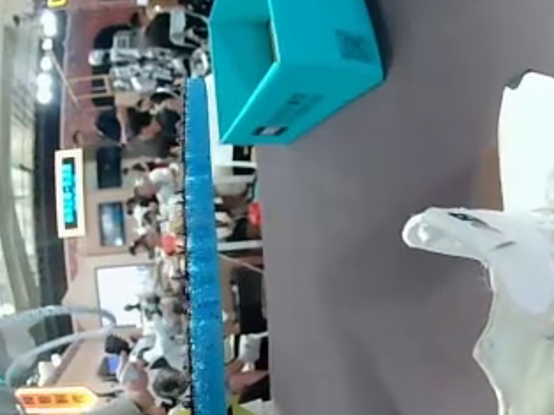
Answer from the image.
sensor-to-spot at x=316, y=143 distance (cm) ... 64.0
the spot at x=367, y=237 camera distance (cm) ... 50.5
the spot at x=447, y=294 distance from viewpoint (cm) ... 35.6
